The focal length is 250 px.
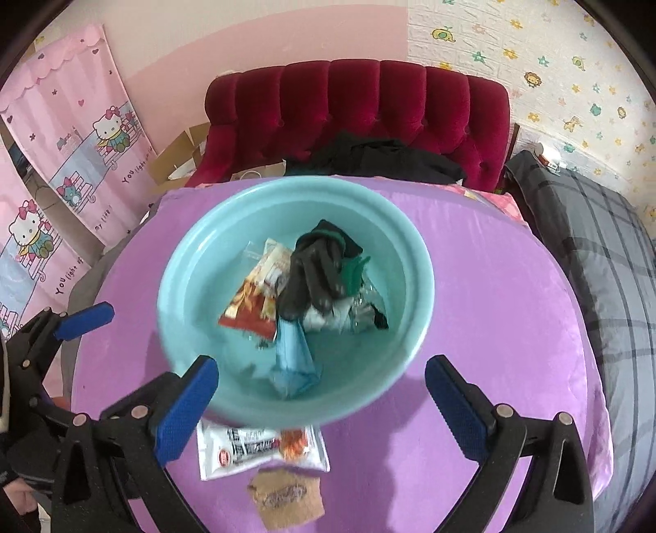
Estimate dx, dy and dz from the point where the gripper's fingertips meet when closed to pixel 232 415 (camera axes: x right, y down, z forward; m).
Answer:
(-0.068, 0.061, 0.031)

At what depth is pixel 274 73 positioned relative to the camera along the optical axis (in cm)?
70.3

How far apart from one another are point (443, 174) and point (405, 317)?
76.7cm

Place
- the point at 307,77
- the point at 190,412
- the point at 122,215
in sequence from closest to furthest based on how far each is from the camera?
the point at 190,412 → the point at 307,77 → the point at 122,215

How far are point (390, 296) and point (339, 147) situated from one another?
1.977 ft

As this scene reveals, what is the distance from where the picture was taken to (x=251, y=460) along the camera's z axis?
19.5 centimetres

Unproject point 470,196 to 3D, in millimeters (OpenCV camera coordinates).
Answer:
(276, -165, 396)

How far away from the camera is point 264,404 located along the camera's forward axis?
0.173 metres

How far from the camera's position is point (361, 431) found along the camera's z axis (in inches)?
8.85

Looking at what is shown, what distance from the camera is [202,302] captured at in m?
0.271

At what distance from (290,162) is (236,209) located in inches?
26.80

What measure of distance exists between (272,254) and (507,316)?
0.301m

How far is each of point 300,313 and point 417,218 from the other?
24.1 cm

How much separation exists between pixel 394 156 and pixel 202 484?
34.15 inches

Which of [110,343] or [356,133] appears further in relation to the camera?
[356,133]

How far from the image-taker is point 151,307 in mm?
321

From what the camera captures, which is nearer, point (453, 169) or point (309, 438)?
point (309, 438)

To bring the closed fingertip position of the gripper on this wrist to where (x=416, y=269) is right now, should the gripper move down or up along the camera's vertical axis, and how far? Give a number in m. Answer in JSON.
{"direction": "up", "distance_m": 0.050}

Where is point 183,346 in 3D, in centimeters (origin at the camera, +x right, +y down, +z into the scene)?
(-13.1, 5.8, 20.5)

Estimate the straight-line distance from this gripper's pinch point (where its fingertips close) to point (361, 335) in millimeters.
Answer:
145

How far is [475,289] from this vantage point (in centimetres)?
28.2

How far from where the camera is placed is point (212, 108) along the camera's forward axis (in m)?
0.784

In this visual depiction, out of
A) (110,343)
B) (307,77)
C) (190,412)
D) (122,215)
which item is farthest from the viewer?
(122,215)

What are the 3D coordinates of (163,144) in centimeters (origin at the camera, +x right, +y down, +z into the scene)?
(-93.9, -82.6, 109.3)

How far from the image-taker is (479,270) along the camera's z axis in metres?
0.294

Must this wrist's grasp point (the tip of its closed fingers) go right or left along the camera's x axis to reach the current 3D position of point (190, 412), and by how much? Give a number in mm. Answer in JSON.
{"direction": "left", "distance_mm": 52}

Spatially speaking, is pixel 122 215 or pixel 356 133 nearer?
pixel 356 133
